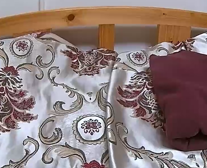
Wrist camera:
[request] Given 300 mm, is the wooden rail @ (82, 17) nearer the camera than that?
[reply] No.
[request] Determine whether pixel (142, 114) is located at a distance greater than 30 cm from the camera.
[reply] Yes.
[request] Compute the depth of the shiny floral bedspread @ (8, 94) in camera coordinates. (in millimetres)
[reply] 406 mm.
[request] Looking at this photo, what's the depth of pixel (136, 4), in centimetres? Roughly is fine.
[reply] 68 cm.
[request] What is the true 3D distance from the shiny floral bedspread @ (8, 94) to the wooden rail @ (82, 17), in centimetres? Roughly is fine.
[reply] 32 cm.
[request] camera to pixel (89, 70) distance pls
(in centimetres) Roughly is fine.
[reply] 57 cm.
